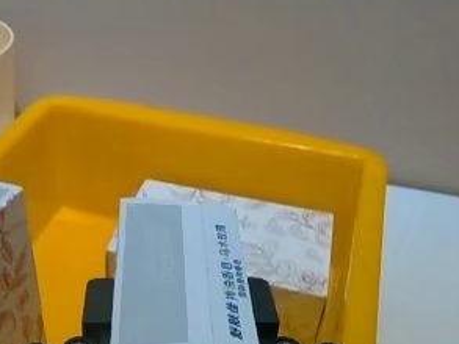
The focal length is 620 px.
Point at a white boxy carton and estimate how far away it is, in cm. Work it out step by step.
Pixel: (185, 343)
Endpoints: (114, 315), (253, 318)
Size in the image = sqrt((253 - 114)^2 + (318 - 315)^2) = 139 px
True size ≈ 3.4 cm
Depth = focal length * true size / size in the image = 620 * 3.4 / 139 = 15.2 cm
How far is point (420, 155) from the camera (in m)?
0.381
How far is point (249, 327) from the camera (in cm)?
15.0
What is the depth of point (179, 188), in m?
0.315
